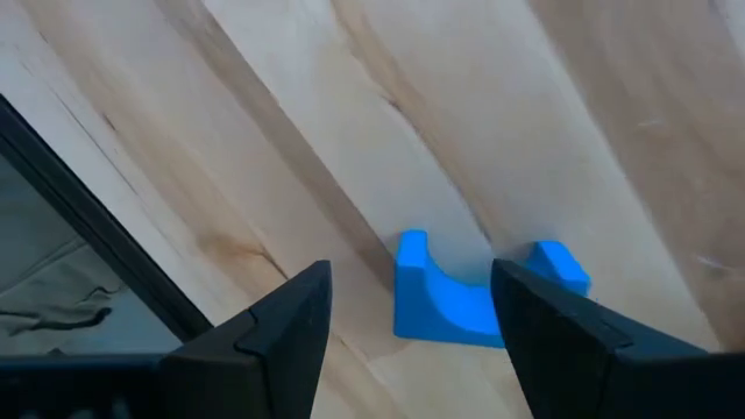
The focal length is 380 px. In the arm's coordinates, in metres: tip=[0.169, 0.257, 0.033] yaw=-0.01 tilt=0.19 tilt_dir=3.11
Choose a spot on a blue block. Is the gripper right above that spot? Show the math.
Blue block: pixel (446, 313)
Going straight down, the gripper lands at: (423, 239)
Gap right in the picture ≈ 0.009 m
Gap up in the picture ≈ -0.023 m
Picture right, in the arm's axes = (cos(yaw), sin(yaw)) = (cos(-0.01), sin(-0.01)) = (1.000, -0.010)
Picture up, in the arm's axes = (-sin(yaw), cos(yaw)) = (0.010, 1.000)
Move = gap right * picture right + gap up * picture up = 0.009 * (1.000, -0.010) + (-0.023) * (0.010, 1.000) = (0.009, -0.023) m
New position = tip + move = (0.169, 0.257) + (0.009, -0.023) = (0.178, 0.234) m
Distance to move = sqrt(0.009^2 + (-0.023)^2) = 0.025 m
Lined up (within 0.02 m)? 0.025 >= 0.02, so no
